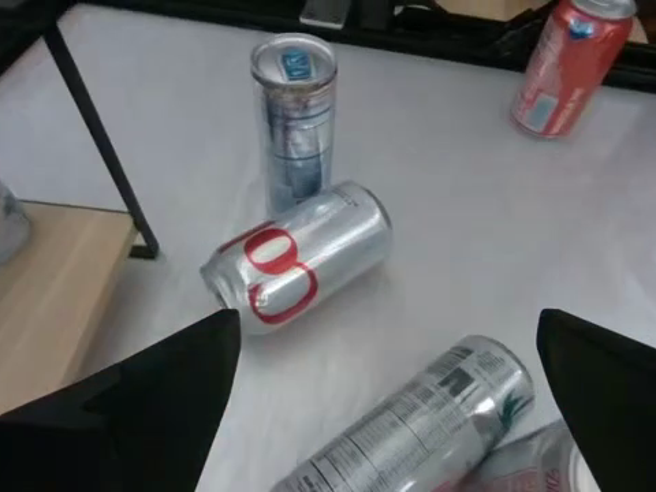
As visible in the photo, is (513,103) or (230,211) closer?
(230,211)

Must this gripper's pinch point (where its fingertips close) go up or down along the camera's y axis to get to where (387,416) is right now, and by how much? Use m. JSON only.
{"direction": "down", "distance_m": 0.070}

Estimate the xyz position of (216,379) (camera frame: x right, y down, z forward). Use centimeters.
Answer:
(-2.3, 2.8, 9.2)

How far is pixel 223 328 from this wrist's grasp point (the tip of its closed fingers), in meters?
0.039

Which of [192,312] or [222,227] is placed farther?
[222,227]

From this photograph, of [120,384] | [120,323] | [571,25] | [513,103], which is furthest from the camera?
[513,103]

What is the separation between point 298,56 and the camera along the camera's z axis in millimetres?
269

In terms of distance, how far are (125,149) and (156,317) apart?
0.580 ft

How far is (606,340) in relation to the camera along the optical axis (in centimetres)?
8.2

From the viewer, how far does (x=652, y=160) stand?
42.5 centimetres

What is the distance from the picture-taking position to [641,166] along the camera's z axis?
0.421 metres

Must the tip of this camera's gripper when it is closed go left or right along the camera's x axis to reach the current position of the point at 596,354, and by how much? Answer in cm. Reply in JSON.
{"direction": "right", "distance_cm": 3.7}

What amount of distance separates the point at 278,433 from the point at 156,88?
36.2 cm

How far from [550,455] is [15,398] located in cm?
26.3

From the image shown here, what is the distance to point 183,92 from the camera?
1.492 ft

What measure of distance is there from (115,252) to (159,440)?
247 mm

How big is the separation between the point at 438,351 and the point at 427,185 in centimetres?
15.7

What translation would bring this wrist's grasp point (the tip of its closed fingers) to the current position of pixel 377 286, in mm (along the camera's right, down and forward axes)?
(24, 11, 227)

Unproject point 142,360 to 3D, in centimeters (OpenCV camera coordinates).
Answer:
(-3.2, 2.0, 7.7)

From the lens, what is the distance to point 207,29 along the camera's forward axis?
1.706 ft

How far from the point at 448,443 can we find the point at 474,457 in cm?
1.6

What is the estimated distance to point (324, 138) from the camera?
30.0cm

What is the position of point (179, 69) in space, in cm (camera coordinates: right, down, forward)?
(-15.7, -18.8, 47.6)

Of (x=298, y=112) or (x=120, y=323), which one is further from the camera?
(x=120, y=323)

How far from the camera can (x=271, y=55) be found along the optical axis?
270 millimetres

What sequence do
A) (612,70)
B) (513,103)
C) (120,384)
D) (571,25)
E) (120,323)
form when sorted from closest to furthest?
(120,384) → (120,323) → (571,25) → (513,103) → (612,70)

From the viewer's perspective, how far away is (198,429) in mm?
85
